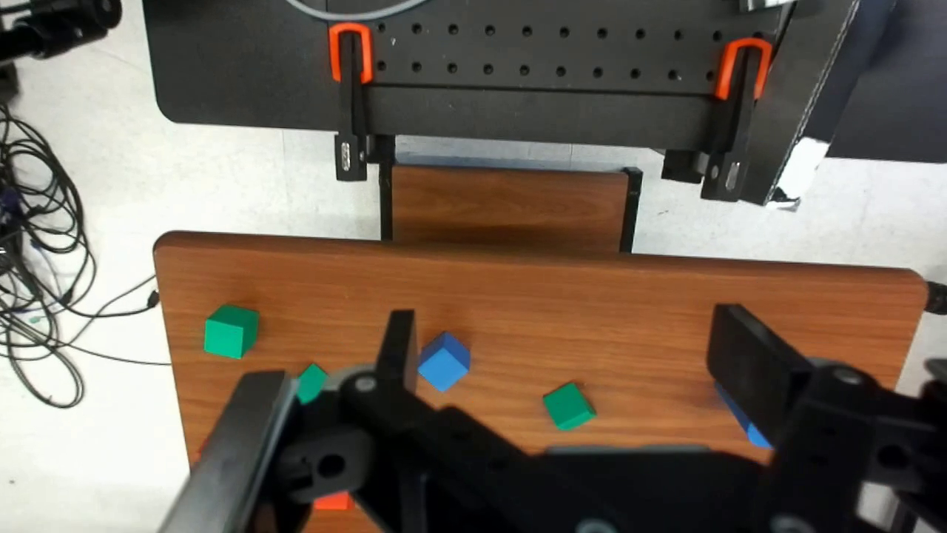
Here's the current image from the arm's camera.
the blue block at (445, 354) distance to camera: 16 inches.
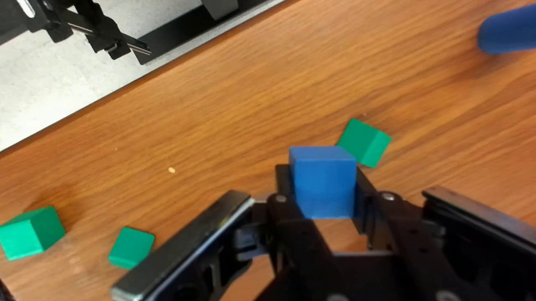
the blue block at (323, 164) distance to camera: 6 inches.
